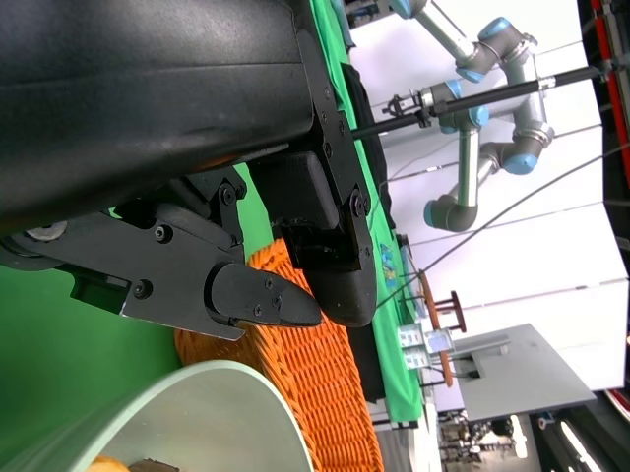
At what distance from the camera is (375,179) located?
1.126 meters

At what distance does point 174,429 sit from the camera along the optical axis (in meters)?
0.200

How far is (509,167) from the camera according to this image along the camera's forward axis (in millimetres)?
1616

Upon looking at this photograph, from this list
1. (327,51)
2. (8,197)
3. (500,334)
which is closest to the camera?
(8,197)

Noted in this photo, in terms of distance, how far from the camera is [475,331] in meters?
2.138

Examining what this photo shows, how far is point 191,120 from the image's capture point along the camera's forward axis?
75mm

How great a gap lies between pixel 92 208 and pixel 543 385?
143.0 centimetres

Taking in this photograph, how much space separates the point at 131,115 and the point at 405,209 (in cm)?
207.3

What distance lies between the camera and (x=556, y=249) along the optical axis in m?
2.003

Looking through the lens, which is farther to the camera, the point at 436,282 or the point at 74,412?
the point at 436,282

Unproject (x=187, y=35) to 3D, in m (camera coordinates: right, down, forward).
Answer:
(-0.026, -0.038, 0.073)

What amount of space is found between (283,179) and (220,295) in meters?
0.041

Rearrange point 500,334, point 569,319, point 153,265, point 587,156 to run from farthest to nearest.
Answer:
point 569,319 → point 587,156 → point 500,334 → point 153,265

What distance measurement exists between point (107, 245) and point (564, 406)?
136.3cm

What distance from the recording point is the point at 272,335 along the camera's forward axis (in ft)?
0.789

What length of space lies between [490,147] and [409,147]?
1.319ft

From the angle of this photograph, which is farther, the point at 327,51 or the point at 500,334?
the point at 500,334

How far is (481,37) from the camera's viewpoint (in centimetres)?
153.2

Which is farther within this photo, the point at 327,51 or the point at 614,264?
the point at 614,264

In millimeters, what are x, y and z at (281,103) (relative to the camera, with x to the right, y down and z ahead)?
(-10, -34, 98)

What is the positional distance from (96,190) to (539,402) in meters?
1.372

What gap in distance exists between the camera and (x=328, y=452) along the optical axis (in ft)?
1.327

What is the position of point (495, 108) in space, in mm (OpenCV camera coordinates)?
(723, -534, 1584)
